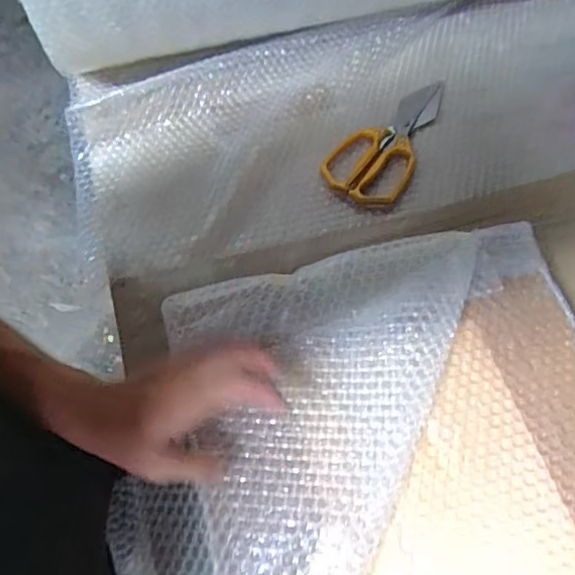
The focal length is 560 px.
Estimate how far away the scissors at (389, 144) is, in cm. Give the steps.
Edge pixels: (443, 82), (333, 191)
Actual span across the line of sight ~ 19.0 cm
Apparent span = sqrt((443 - 333)**2 + (191 - 82)**2) = 155 px
Distance = focal length * actual span / apparent span = 560 * 19.0 / 155 = 68.6 cm
